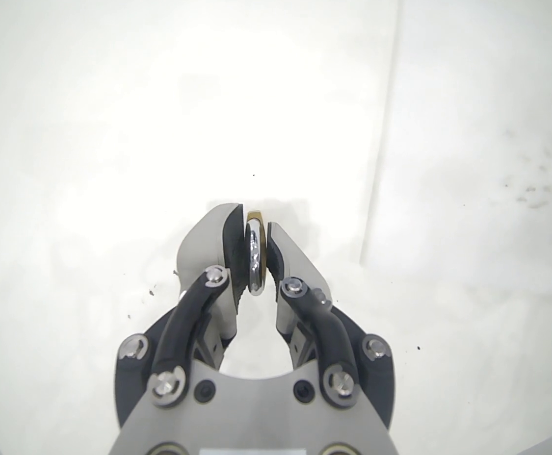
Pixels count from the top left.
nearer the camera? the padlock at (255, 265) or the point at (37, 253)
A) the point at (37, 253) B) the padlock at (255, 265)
B
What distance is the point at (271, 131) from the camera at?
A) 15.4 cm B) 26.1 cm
A
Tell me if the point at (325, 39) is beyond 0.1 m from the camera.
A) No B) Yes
B
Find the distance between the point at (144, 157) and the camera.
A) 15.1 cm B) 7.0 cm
A
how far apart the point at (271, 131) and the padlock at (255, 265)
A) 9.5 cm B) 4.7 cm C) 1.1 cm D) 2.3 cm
A
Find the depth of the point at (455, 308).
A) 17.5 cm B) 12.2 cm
A
